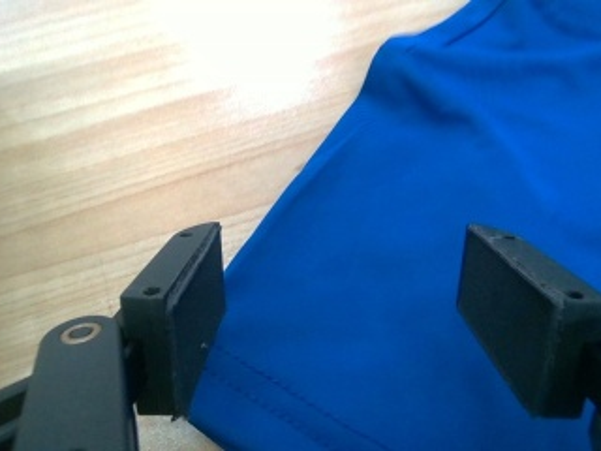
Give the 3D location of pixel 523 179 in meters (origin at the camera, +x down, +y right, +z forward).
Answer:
(-0.015, 0.073, 0.131)

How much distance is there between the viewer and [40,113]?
6.04 inches

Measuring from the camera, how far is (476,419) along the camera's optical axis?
0.104 m

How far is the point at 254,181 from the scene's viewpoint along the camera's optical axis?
139 millimetres

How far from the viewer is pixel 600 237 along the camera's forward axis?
12.4cm

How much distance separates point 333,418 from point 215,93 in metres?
0.121

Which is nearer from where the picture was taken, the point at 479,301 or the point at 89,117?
the point at 479,301

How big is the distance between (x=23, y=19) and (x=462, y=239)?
0.203 m

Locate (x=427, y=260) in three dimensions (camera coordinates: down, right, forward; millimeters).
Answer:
(11, 39, 123)

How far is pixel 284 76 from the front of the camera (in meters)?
0.160

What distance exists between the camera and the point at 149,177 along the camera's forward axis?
0.459 feet

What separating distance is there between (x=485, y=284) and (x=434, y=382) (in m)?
0.038

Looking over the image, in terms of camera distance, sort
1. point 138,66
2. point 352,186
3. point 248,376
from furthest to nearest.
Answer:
1. point 138,66
2. point 352,186
3. point 248,376

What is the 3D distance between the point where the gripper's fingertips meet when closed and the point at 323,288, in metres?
0.016

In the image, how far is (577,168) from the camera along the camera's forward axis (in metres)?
0.135

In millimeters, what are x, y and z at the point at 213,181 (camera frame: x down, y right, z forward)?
(-15, -30, 139)

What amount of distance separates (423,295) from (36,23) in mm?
194

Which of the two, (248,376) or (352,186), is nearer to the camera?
(248,376)

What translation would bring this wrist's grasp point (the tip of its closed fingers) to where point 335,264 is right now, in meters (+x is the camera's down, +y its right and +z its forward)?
(0.005, -0.002, 0.011)

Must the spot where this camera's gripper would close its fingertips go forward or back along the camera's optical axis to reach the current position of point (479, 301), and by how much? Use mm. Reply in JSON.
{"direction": "back", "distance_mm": 25}

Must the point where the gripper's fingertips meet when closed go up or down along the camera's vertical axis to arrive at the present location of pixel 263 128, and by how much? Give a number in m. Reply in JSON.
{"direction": "up", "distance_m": 0.042}

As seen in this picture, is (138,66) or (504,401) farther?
(138,66)

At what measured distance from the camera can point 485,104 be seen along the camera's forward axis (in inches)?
5.81

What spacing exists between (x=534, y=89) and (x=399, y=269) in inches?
3.65

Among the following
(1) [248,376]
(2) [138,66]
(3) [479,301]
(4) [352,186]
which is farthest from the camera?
(2) [138,66]

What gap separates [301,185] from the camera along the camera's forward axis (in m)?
0.135

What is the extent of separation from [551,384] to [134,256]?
0.368ft
